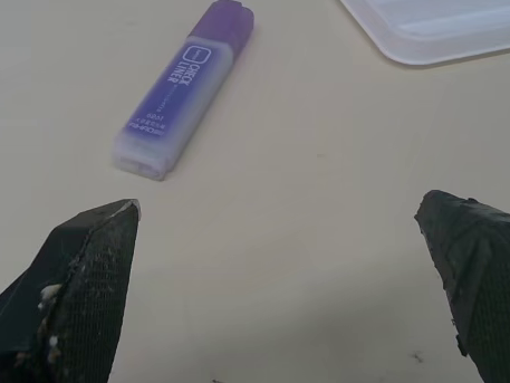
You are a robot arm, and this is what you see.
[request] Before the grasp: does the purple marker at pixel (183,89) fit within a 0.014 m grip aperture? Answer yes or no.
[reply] no
